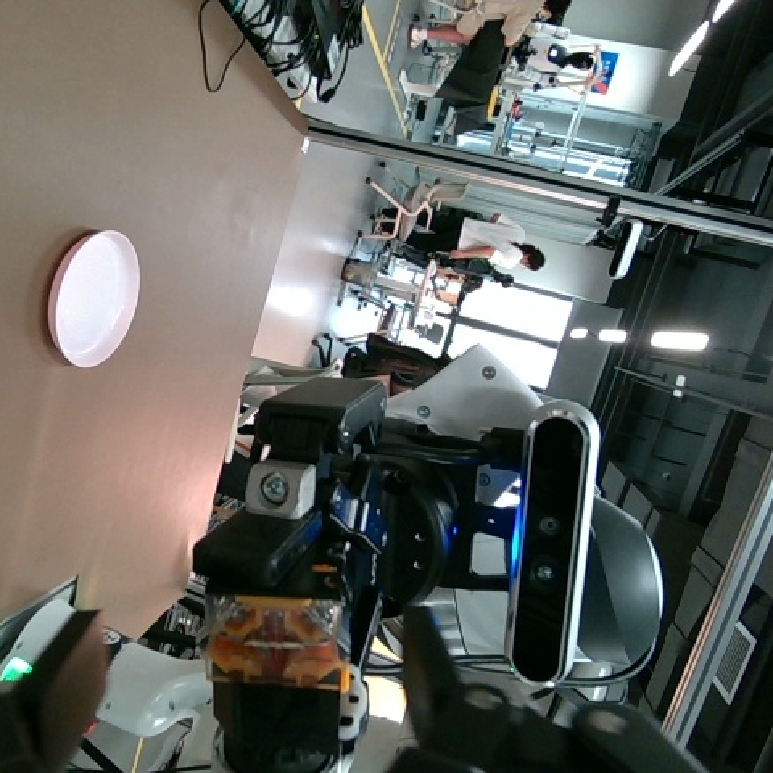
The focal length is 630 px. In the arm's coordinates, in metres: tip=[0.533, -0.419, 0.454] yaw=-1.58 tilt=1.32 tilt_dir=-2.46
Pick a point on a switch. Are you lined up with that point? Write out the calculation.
Switch: pixel (276, 636)
Spot straight below the gripper: left of the picture
Gap right in the picture ≈ 0.007 m
Gap up in the picture ≈ -0.030 m
Picture right, in the arm's axes = (cos(yaw), sin(yaw)) = (cos(-1.58), sin(-1.58)) = (-0.009, -1.000)
Picture up, in the arm's axes = (-sin(yaw), cos(yaw)) = (1.000, -0.009)
Move = gap right × picture right + gap up × picture up = 0.007 × (-0.009, -1.000) + (-0.030) × (1.000, -0.009) = (-0.030, -0.007) m
Target = tip + move = (0.533, -0.419) + (-0.030, -0.007) = (0.503, -0.426) m
Distance to move = √((-0.030)² + (-0.007)²) = 0.031 m
Lined up (within 0.02 m)? 0.031 ≥ 0.02, so no
